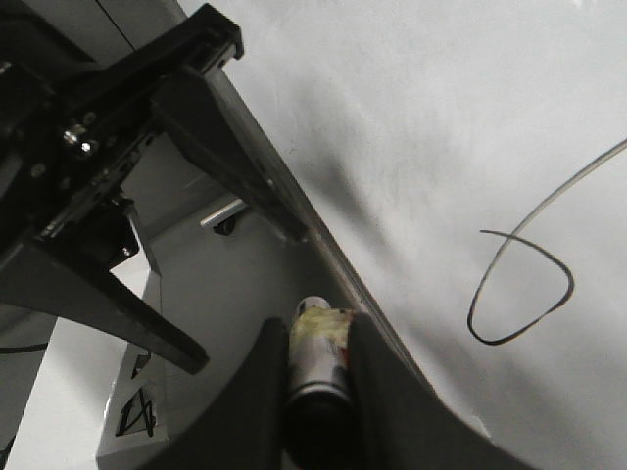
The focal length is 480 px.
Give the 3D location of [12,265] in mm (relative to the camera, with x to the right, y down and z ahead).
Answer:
(-106, 14, 168)

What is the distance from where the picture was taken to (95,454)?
1.698 ft

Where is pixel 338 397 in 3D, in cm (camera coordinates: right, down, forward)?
(0.4, 3.1, 8.7)

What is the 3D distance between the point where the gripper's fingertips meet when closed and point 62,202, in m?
0.116

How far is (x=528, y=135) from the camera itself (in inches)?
8.28

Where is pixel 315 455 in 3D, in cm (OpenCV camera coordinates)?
(0.0, 4.1, 8.5)

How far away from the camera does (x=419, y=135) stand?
0.261 m

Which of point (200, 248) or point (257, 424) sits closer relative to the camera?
point (257, 424)

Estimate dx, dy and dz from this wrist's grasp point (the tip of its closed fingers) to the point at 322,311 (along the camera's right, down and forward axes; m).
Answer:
(0.001, -0.010, 0.005)

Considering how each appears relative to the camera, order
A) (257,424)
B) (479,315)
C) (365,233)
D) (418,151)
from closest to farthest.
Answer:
(257,424)
(479,315)
(418,151)
(365,233)

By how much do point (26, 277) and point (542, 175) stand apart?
0.206 m

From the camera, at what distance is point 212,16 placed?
0.188 meters

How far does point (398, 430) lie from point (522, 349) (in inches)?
7.00

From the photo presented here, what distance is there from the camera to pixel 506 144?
219 millimetres

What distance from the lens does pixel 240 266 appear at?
1.441 metres

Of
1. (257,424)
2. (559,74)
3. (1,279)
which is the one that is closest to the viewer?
(257,424)

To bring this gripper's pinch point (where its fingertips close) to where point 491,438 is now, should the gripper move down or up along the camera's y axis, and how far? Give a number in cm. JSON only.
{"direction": "down", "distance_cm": 7.6}

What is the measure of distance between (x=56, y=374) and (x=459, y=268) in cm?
49.0

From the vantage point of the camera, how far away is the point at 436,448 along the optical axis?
6.4 centimetres

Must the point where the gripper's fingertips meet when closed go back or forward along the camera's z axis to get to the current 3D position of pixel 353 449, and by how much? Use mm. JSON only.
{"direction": "back", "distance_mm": 31}

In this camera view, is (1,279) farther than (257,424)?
Yes

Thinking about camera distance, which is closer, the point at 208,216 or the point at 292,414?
the point at 292,414

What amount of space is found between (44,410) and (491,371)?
0.507 m

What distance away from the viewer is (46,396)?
1.767ft

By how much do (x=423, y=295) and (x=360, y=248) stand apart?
0.058 m

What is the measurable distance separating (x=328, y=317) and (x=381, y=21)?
0.215 meters

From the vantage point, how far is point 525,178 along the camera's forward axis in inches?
8.39
